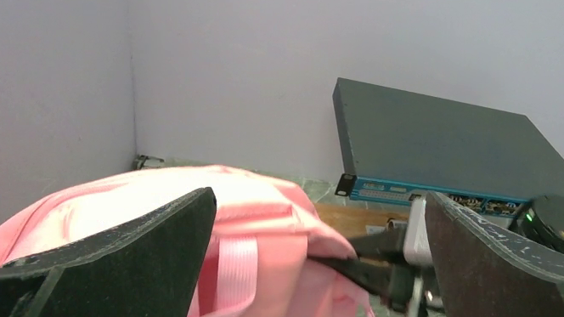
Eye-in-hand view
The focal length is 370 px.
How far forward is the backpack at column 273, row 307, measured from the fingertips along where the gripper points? 0.5 centimeters along the approach axis.
